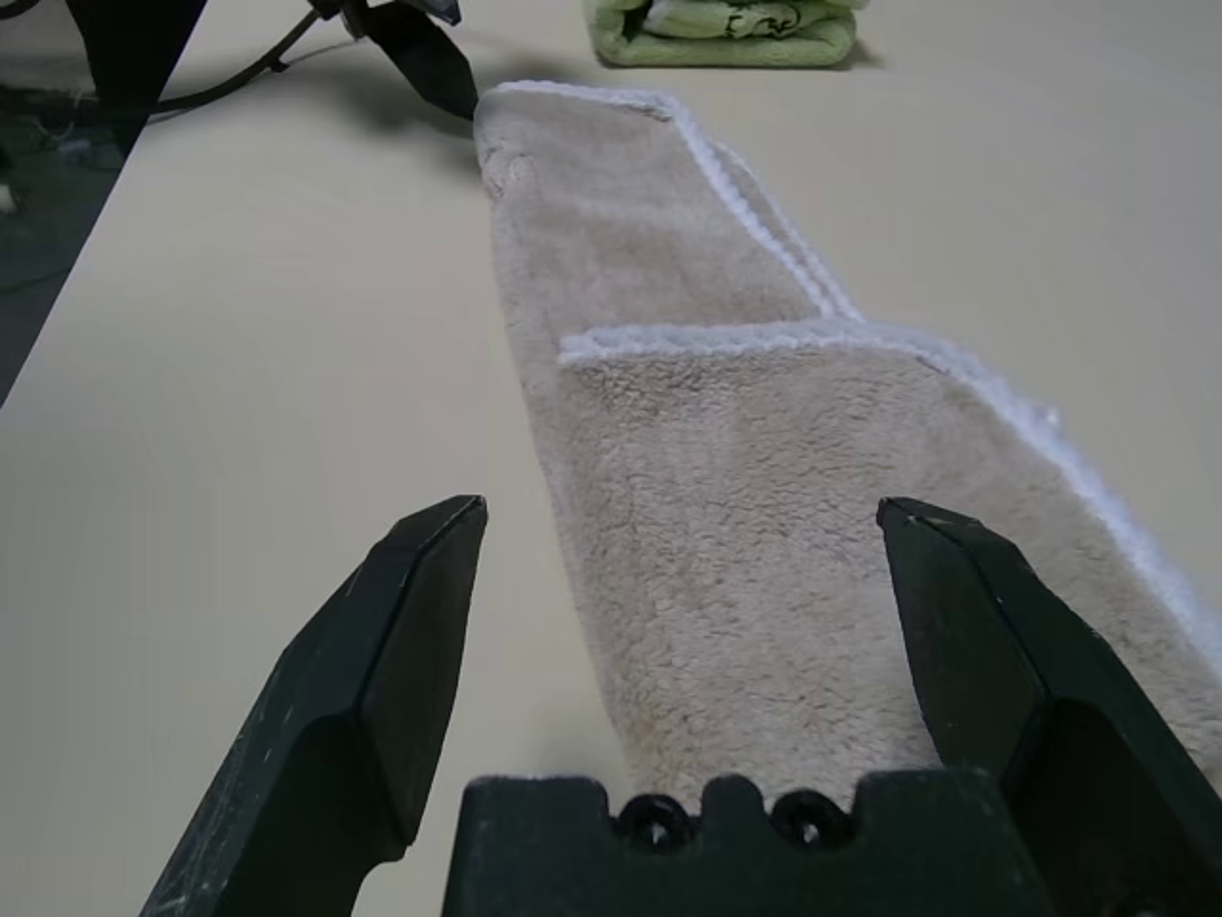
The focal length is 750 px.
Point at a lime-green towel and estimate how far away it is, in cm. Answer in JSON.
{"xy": [638, 33], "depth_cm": 46.2}
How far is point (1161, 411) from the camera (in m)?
0.259
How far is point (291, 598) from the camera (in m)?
0.198
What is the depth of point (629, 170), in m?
0.372
